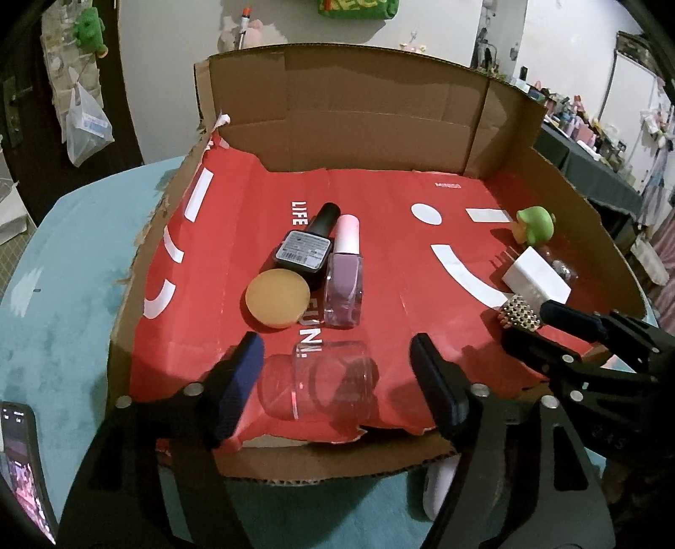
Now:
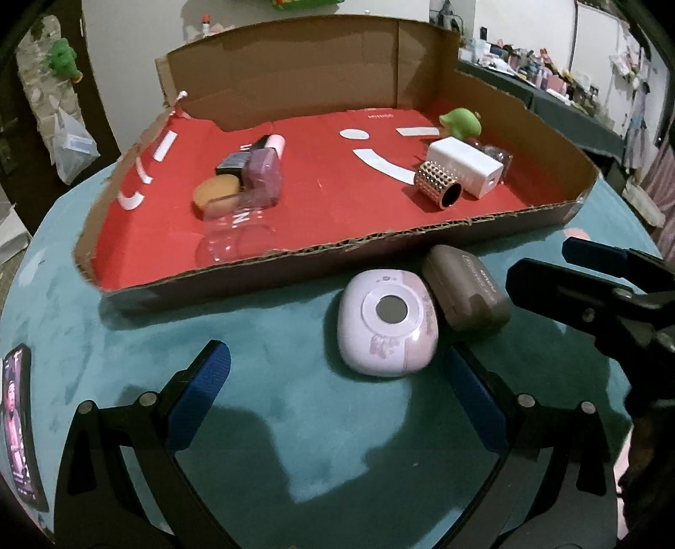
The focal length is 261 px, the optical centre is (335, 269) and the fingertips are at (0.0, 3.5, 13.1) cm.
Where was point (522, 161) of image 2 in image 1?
[582, 273]
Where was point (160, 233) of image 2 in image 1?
[201, 356]
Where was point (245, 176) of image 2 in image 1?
[327, 294]
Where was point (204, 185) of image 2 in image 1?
[261, 285]
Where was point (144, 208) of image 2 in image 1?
[176, 308]
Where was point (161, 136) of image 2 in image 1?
[194, 181]
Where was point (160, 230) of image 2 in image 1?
[200, 350]
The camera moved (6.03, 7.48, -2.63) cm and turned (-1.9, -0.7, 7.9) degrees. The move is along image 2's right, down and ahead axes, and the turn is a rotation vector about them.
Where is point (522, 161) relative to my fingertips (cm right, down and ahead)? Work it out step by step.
Match in image 1: (582, 273)
Lens distortion: too large to triangulate
Estimated depth ≈ 19.6 cm
Right of the camera ≈ 18.9 cm
Down from the camera ≈ -10.9 cm
From the fingertips = (right, down, depth) − fingertips = (18.9, -10.9, 19.6) − (0.0, 3.5, 13.1) = (18.9, -14.4, 6.5) cm
If I closed now, would that point be between the fingertips? no
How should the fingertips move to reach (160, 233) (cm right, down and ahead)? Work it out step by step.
Match in image 1: (201, 356)
Lens distortion: too large to triangulate
Estimated depth ≈ 14.9 cm
Right of the camera ≈ -12.0 cm
Down from the camera ≈ -2.5 cm
From the fingertips = (right, down, depth) − fingertips = (-12.0, -2.5, 14.9) − (0.0, 3.5, 13.1) = (-12.0, -6.0, 1.8) cm
If I closed now, would that point be between the fingertips? no
